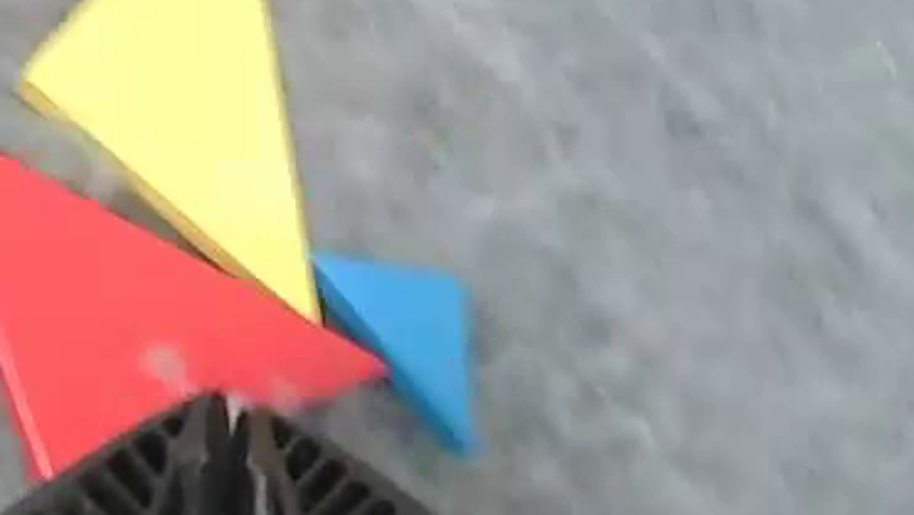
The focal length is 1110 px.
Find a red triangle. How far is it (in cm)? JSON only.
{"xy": [112, 326], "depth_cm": 18.8}
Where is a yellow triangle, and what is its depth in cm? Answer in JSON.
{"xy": [161, 65], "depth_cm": 20.7}
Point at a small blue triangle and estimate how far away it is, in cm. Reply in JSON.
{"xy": [407, 314], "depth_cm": 21.2}
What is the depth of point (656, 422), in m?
0.241
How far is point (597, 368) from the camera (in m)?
0.238
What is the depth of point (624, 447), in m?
0.236
